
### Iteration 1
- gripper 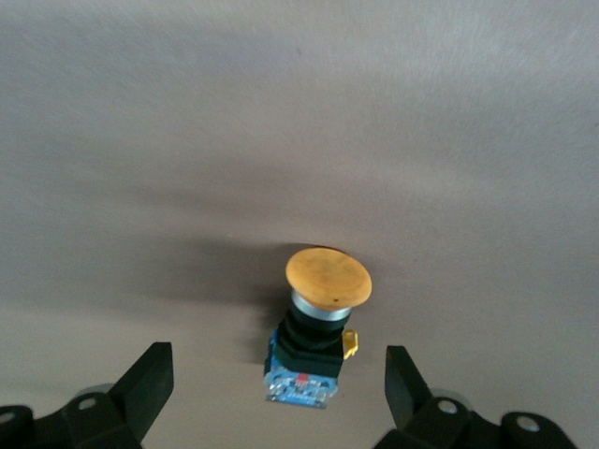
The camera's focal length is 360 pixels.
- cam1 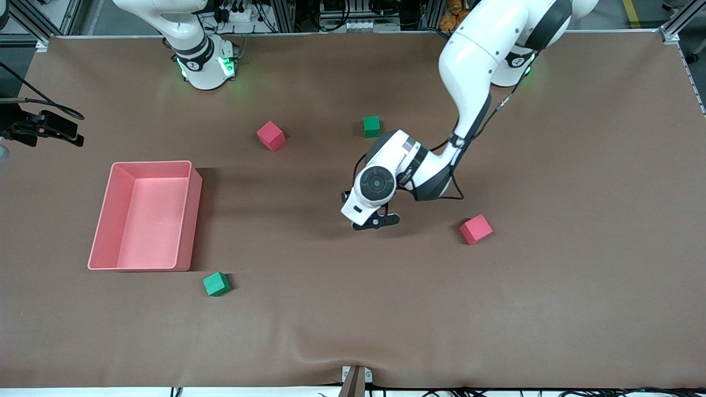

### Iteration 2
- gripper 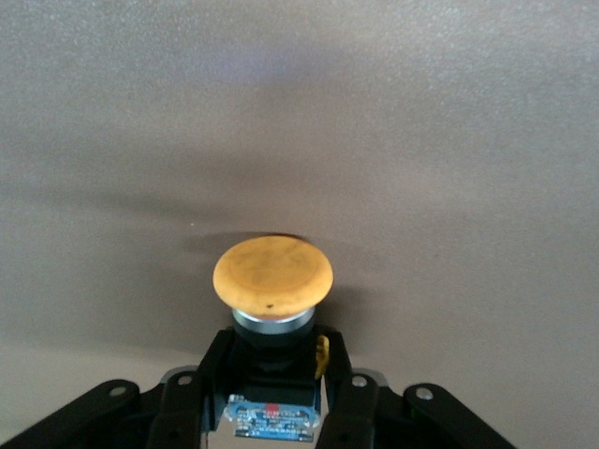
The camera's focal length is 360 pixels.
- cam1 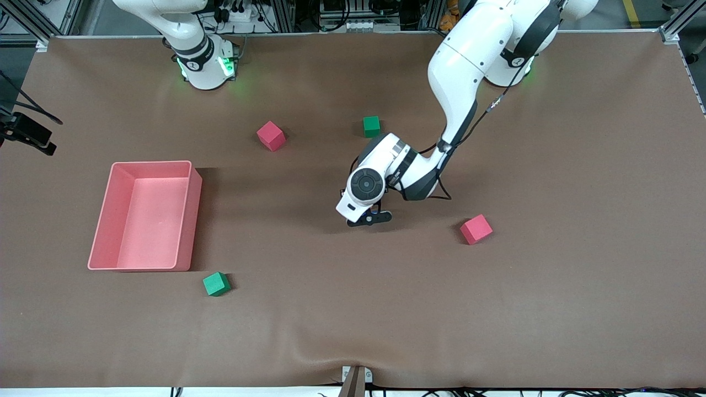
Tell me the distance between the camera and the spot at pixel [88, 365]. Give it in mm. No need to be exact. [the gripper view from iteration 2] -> 169 mm
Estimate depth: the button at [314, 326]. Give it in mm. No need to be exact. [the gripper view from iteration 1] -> 160 mm

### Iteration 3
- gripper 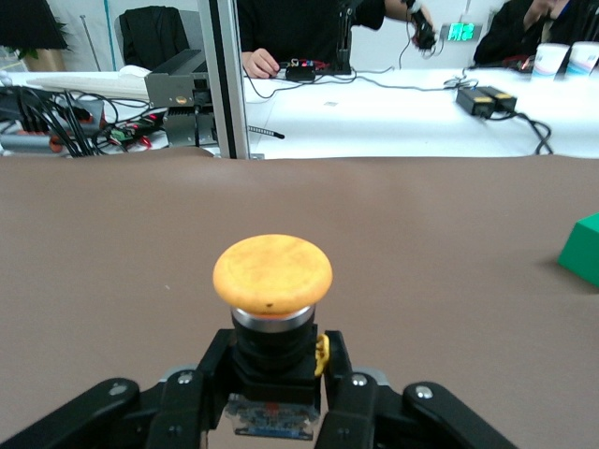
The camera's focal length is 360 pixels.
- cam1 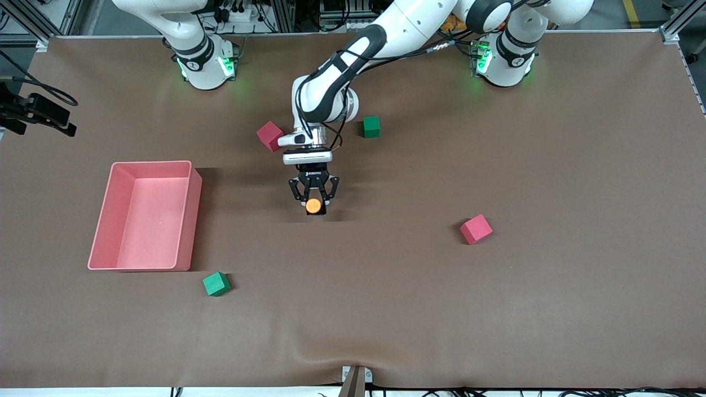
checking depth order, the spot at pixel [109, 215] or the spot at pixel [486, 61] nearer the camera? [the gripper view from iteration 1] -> the spot at pixel [486, 61]
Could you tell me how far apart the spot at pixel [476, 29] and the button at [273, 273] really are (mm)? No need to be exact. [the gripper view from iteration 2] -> 92 mm
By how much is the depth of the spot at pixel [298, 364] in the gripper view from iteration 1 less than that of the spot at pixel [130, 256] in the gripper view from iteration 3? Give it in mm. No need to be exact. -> 203 mm
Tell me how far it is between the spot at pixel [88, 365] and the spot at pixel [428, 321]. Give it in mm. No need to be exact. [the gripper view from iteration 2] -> 156 mm
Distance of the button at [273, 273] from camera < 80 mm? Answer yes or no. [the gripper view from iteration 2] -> no
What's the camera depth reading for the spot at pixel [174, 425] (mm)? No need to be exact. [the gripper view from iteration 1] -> 235 mm
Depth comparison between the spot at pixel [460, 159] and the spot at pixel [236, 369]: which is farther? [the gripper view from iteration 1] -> the spot at pixel [236, 369]
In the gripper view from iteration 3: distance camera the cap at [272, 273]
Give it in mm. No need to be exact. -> 110 mm
